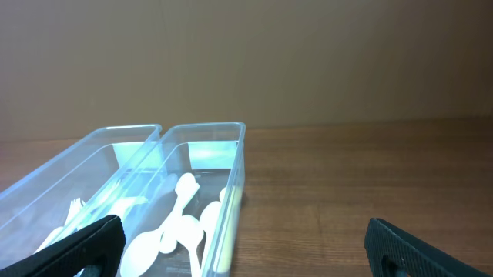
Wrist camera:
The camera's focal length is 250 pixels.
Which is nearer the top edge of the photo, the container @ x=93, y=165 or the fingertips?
The container @ x=93, y=165
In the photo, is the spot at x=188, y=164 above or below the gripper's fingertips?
Above
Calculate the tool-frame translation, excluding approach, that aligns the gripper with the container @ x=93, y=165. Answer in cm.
Left: 26.4 centimetres, down: 15.2 centimetres
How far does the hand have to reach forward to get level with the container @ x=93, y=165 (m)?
0.298 metres
